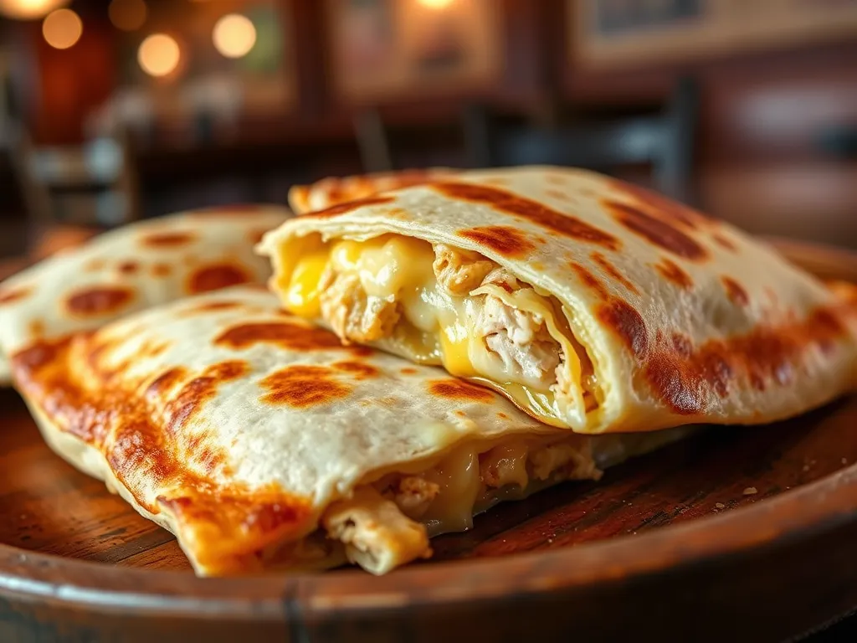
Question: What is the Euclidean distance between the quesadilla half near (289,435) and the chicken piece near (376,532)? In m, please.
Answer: Around 0.029 m, point to point.

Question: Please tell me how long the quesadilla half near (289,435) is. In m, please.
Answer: 0.142 m or so.

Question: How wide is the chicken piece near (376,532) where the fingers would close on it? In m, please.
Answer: Close to 0.014 m.

